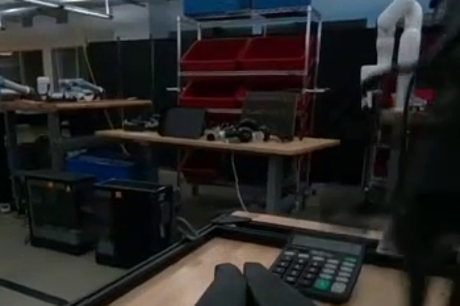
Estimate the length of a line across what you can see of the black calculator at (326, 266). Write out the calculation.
Actual size ≈ 11.4 cm
Edge pixels: (279, 254), (357, 274)
Size in pixels = sqrt((357 - 279)^2 + (274 - 254)^2) = 81 px
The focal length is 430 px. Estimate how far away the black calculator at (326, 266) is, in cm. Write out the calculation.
Depth = focal length * actual size / size in pixels = 430 * 11.4 / 81 = 60.5 cm
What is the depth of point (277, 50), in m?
3.470
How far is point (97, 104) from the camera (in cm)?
362.8
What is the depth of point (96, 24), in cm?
479.3
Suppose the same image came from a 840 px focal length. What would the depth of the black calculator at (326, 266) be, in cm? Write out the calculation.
Depth = focal length * actual size / size in pixels = 840 * 11.4 / 81 = 118.2 cm
